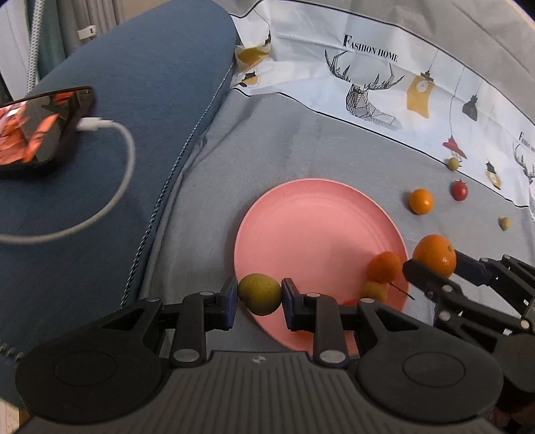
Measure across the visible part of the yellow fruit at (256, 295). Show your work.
Physical size ≈ 2.1 cm
Edges: (245, 305), (276, 280)
Apparent size = √((276 - 245)² + (305 - 280)²) = 40 px
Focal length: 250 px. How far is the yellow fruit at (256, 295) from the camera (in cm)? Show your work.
Depth = focal length × physical size / apparent size = 250 × 2.1 / 40 = 13.1 cm
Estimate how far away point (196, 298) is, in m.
0.097
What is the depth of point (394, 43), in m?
0.364
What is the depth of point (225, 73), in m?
0.365
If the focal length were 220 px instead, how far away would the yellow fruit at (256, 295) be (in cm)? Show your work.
Depth = focal length × physical size / apparent size = 220 × 2.1 / 40 = 11.6 cm
